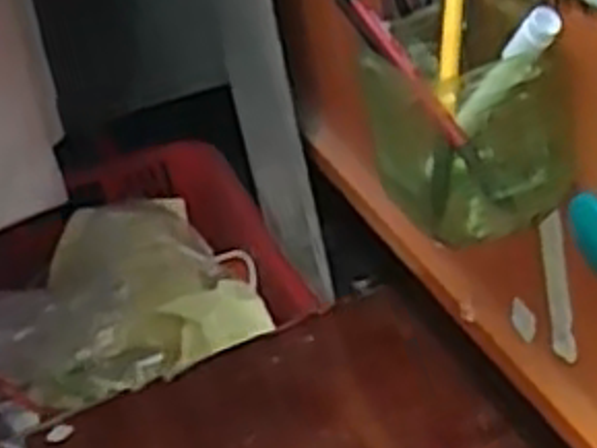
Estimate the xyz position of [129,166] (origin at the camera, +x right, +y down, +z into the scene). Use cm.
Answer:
(-17.8, -6.1, 130.7)

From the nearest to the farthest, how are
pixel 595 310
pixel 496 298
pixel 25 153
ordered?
pixel 595 310 < pixel 496 298 < pixel 25 153

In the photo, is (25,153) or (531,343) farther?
(25,153)

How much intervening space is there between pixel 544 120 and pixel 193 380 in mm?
499

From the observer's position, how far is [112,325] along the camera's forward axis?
1.160m

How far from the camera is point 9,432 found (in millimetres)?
1196

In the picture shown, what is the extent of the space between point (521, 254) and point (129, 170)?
0.692 metres

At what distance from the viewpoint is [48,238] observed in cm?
134.9

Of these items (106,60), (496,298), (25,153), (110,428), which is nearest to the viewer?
(496,298)

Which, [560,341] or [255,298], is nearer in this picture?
[560,341]

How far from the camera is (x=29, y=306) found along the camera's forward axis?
118.0 cm

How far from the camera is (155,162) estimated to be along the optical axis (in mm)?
1307

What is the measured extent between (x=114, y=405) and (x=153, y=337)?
0.211 m

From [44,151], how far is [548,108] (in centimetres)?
40.1

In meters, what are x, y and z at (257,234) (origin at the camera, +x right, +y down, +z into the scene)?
(-0.042, 0.011, 1.278)

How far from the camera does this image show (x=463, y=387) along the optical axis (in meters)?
0.851

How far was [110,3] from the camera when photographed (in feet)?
4.682

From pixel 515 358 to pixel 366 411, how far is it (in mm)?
206

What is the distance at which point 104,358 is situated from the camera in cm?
117.5

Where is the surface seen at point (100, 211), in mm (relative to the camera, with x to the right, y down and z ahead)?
(-210, -12, 1319)

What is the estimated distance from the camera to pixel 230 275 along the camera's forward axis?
119.5 centimetres

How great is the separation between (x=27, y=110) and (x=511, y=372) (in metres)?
0.369

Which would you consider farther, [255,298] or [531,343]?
[255,298]
